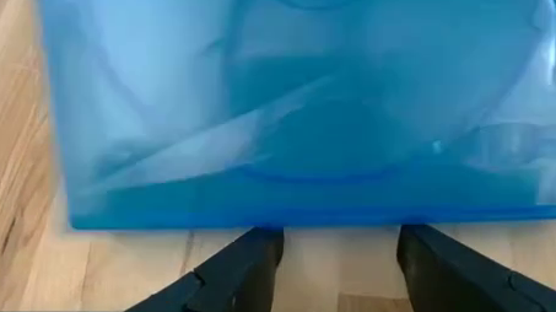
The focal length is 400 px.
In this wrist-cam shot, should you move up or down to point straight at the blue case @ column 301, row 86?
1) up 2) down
1
